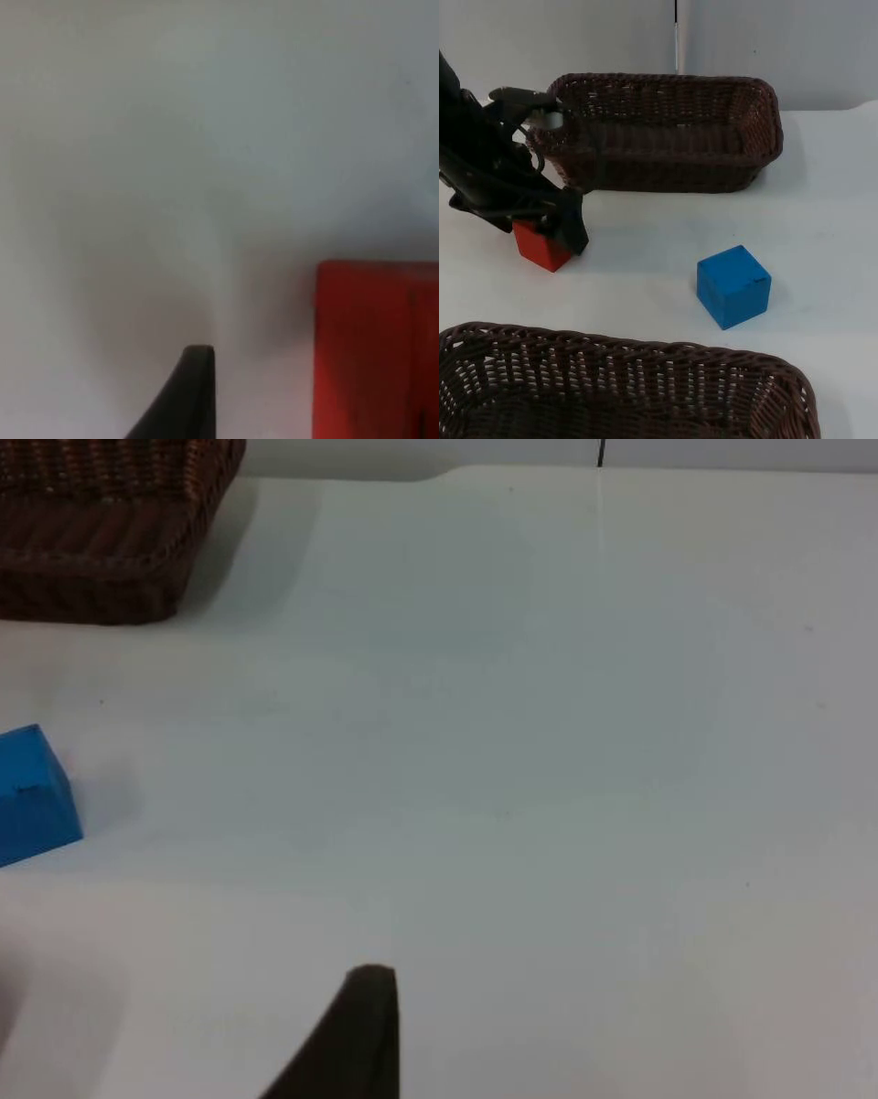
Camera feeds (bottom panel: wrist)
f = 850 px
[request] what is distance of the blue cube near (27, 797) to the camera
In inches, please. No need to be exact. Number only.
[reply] 17
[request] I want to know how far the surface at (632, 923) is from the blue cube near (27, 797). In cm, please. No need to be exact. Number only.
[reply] 32
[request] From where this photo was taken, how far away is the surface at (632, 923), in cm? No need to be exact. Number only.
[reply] 44
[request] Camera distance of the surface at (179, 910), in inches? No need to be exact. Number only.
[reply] 18
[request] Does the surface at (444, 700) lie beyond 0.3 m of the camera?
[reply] Yes
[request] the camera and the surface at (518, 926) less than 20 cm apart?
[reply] No
